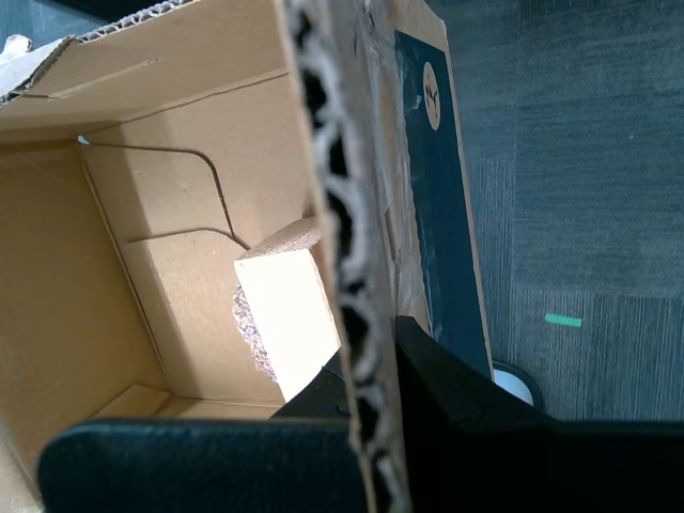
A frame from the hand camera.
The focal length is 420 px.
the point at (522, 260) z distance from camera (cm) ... 30
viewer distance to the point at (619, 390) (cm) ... 28
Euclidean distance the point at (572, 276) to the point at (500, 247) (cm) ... 5
